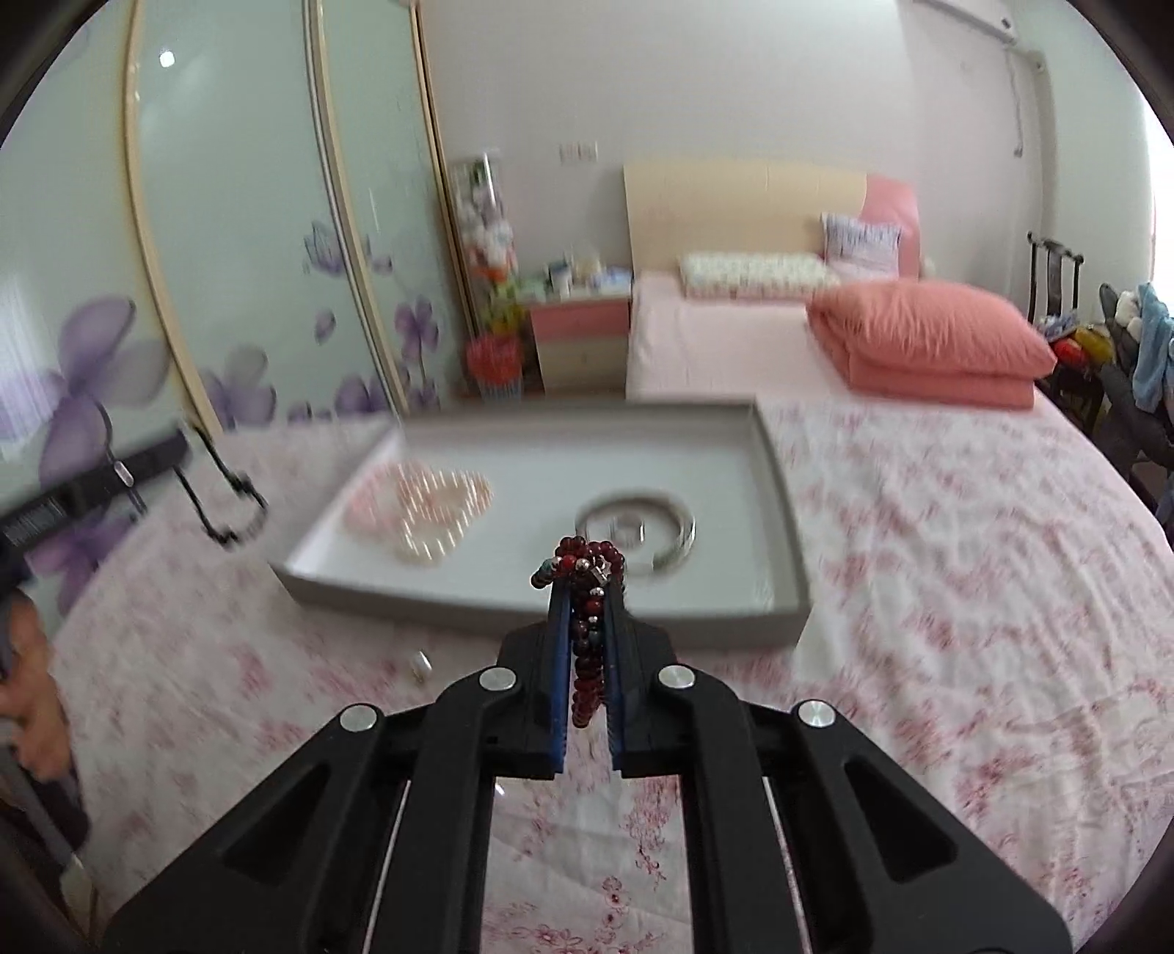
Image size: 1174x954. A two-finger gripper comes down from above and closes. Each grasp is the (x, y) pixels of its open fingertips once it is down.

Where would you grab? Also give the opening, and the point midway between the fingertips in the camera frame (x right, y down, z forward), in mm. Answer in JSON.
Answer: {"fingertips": [[567, 536], [699, 520]], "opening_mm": 88, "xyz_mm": [31, 34, 295]}

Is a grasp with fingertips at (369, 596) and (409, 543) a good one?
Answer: No

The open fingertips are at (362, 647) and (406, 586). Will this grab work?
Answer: Yes

